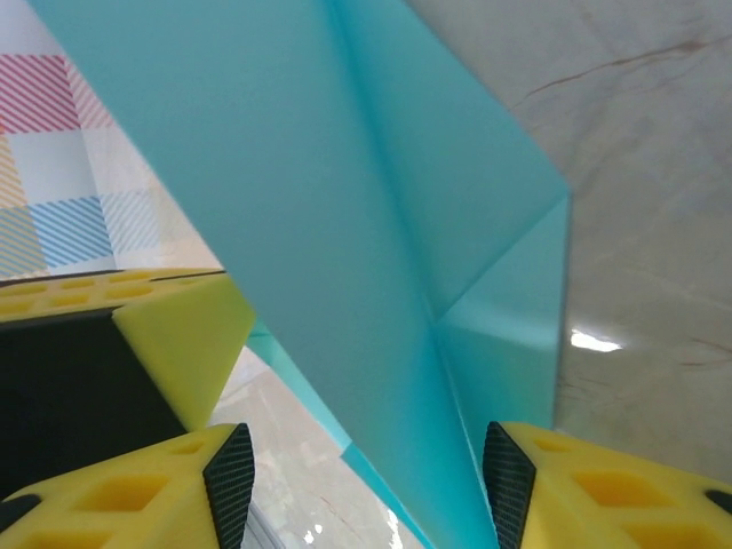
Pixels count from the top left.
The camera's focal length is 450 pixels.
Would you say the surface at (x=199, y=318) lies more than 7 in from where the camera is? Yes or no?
no
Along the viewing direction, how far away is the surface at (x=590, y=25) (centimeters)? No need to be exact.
~7 cm
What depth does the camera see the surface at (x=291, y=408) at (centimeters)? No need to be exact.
~22 cm
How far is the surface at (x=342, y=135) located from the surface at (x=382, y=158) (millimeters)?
~13 mm
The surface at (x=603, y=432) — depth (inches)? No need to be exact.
~4 in
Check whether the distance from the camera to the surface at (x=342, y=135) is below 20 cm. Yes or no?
yes
